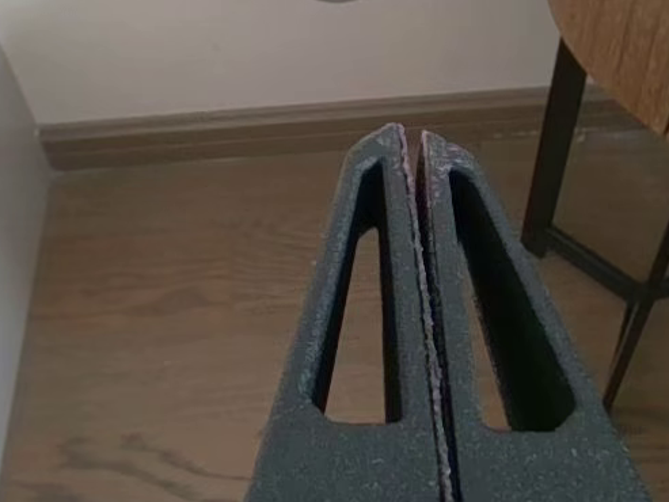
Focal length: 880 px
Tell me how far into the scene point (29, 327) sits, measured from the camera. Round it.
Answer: Approx. 102 cm
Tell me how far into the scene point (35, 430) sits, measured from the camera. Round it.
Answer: Approx. 95 cm
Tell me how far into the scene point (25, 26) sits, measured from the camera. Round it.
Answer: Approx. 93 cm
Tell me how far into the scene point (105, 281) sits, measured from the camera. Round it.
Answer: Approx. 105 cm
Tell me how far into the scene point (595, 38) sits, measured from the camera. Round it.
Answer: Approx. 56 cm
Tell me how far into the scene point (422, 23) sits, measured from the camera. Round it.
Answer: Approx. 97 cm
